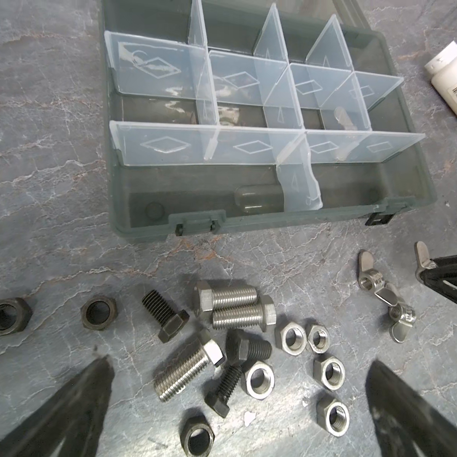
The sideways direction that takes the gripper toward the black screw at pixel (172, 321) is left.
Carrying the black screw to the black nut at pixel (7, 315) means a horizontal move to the left in the frame.
